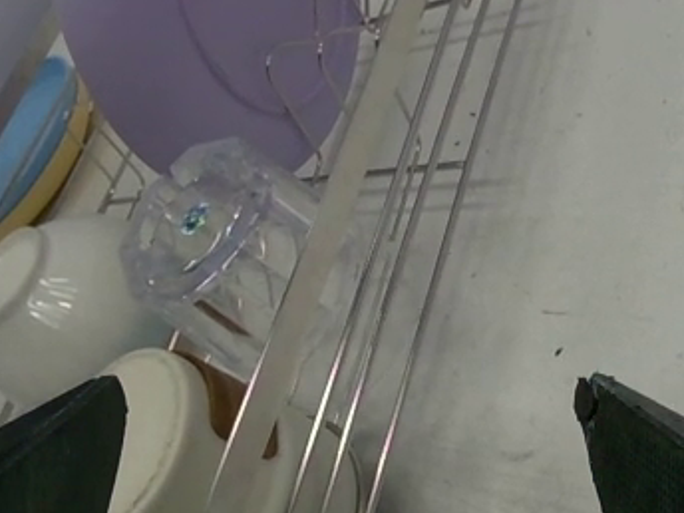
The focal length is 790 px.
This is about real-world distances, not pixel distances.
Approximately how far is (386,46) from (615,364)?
0.138 metres

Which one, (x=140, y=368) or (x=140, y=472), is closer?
(x=140, y=472)

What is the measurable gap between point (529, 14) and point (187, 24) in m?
0.184

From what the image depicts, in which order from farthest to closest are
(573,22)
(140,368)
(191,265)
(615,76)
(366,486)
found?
(573,22) → (615,76) → (366,486) → (191,265) → (140,368)

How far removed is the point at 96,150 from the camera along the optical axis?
62.1 cm

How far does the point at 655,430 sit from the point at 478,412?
0.643 ft

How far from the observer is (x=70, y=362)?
0.374 meters

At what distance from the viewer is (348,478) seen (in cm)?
26.9

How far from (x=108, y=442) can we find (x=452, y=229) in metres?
0.241

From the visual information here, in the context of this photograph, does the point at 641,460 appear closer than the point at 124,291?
Yes

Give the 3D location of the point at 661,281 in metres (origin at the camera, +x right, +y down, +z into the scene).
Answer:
(0.117, 0.009, 0.284)

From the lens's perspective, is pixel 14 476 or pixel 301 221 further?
pixel 301 221

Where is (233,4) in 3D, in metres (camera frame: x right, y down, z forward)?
(-0.045, -0.105, 0.329)

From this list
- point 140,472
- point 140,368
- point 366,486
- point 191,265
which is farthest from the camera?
point 366,486

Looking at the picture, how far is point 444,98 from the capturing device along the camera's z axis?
15.98 inches

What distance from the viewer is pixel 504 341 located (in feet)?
1.021

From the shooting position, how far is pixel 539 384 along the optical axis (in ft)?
0.958

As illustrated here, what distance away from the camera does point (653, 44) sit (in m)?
0.344

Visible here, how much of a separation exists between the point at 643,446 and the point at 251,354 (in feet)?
0.599

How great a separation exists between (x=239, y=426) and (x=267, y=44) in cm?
19.1

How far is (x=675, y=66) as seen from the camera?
330mm

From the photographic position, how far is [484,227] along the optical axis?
1.139 ft

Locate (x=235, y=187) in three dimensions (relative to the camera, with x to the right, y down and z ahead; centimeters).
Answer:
(-3.6, -2.3, 26.8)
